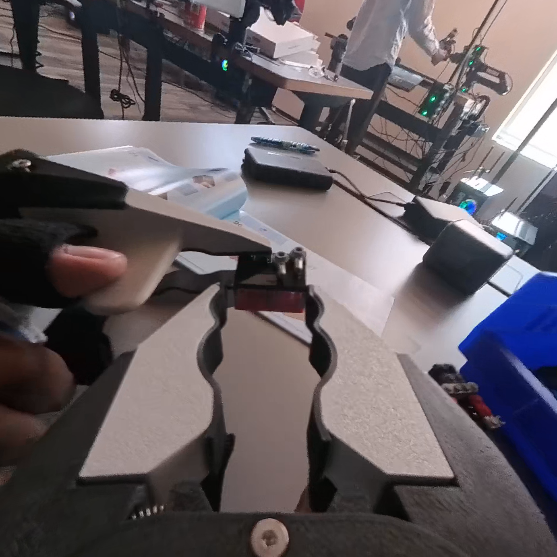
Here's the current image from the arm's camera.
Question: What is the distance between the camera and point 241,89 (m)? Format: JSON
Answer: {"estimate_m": 1.22}

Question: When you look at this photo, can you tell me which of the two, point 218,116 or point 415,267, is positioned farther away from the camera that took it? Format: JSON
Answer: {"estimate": "point 218,116"}

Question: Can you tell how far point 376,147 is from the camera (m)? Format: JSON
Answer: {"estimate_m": 3.14}

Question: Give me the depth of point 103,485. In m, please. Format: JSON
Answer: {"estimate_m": 0.06}

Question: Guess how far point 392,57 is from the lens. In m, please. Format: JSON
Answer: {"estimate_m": 2.33}

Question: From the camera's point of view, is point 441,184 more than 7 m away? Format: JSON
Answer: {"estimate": false}

